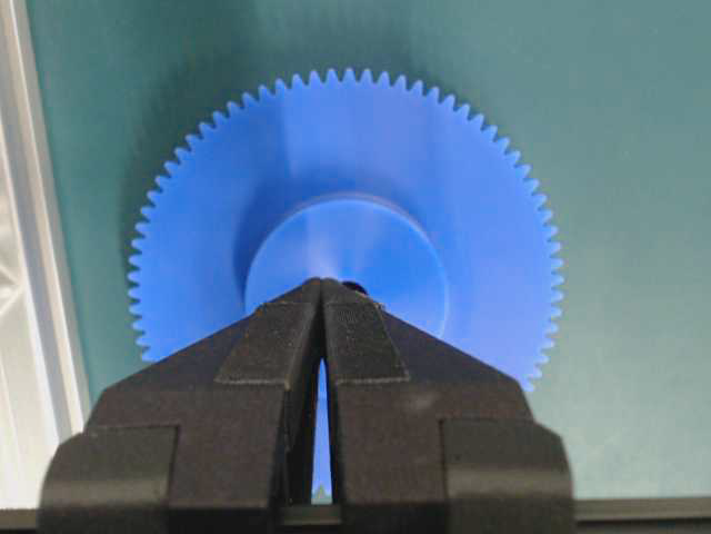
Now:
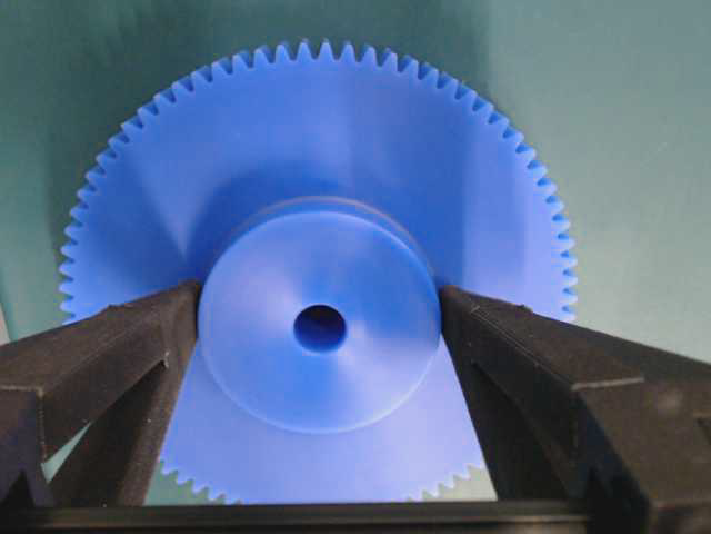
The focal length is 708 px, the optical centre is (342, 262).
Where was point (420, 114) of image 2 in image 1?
[422, 121]
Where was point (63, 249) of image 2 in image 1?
[134, 242]
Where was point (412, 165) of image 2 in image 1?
[418, 162]
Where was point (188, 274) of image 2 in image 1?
[235, 257]
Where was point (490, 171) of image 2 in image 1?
[481, 167]
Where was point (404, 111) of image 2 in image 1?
[410, 119]
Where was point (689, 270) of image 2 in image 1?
[657, 258]
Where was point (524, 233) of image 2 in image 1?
[512, 218]
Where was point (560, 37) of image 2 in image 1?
[531, 65]
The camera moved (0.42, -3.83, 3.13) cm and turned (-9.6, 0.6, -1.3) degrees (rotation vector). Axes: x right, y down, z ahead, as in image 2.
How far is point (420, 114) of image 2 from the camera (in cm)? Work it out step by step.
Match in image 1: (422, 121)
Lens distortion: small
Without the rotation = (422, 121) rotated by (9.6, -0.6, 1.3) degrees = (423, -6)
Parallax in y = -6 - 114 = -120 px
Pixels from centre = -6 - 262 = -268 px
Depth = (focal length × move down - pixels from centre × move ahead) / parallax = (708 × (-3.83) - (-268) × 3.13) / (-120) = (-2711.64 - (-838.84)) / (-120) = -1872.8 / (-120) = 15.6 cm
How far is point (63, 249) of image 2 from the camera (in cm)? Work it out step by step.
Match in image 1: (134, 242)
Lens distortion: small
Without the rotation = (134, 242) rotated by (9.6, -0.6, 1.3) degrees = (124, 116)
Parallax in y = 116 - 249 = -133 px
Pixels from centre = 116 - 262 = -146 px
Depth = (focal length × move down - pixels from centre × move ahead) / parallax = (708 × (-3.83) - (-146) × 3.13) / (-133) = (-2711.64 - (-456.98)) / (-133) = -2254.66 / (-133) = 17.0 cm
